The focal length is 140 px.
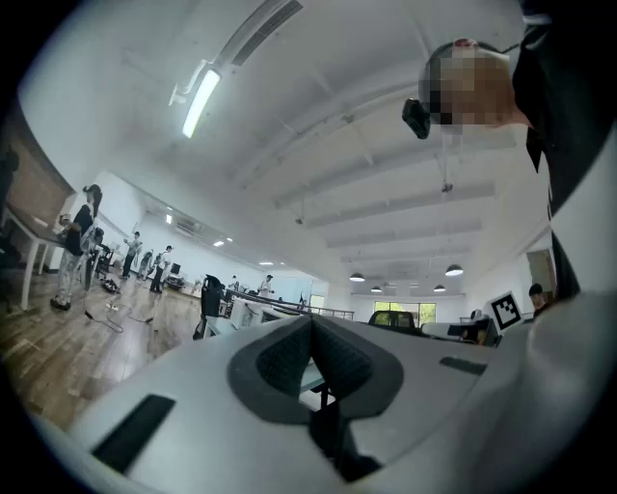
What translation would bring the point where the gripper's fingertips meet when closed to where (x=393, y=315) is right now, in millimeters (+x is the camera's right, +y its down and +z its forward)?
(663, 496, 878)

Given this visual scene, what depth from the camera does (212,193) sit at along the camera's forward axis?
110.25 inches

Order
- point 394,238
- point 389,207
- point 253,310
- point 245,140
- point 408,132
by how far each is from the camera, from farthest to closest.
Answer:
point 394,238 > point 389,207 > point 245,140 > point 408,132 > point 253,310

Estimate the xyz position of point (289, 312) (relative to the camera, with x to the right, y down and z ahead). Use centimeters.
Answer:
(-11.9, 42.3, 87.0)

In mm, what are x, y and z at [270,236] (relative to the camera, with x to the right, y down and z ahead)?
(-1067, -238, 4005)

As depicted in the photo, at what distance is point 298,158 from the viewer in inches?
103.25

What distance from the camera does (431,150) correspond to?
1.845 m

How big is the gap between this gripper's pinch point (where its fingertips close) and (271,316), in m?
0.975

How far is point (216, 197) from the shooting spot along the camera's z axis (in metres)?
2.875

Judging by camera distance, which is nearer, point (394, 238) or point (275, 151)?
point (275, 151)

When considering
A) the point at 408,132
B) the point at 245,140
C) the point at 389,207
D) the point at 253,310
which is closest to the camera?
the point at 253,310

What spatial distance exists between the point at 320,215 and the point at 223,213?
277.7cm

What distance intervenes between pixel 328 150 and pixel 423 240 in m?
4.281

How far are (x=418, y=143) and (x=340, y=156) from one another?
4.708ft

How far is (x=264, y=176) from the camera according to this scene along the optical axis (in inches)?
121.87

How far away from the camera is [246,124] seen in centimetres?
190.3

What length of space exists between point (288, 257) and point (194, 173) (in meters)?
3.305

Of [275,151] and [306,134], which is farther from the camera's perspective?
[275,151]

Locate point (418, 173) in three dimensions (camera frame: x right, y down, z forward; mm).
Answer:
(2308, -1512, 2435)

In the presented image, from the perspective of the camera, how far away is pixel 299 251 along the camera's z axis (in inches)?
188.81

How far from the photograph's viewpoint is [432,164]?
7.049ft

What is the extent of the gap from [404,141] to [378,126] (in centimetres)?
54.3

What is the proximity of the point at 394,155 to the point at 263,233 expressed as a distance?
3.504 m

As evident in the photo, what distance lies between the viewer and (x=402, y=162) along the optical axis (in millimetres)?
2183

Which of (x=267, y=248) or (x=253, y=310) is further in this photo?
(x=267, y=248)

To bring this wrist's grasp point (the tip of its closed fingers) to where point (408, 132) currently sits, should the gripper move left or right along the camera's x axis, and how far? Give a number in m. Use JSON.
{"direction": "right", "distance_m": 1.613}

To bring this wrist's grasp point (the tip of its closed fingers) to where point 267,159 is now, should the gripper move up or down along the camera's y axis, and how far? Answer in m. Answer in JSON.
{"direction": "up", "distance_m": 1.687}
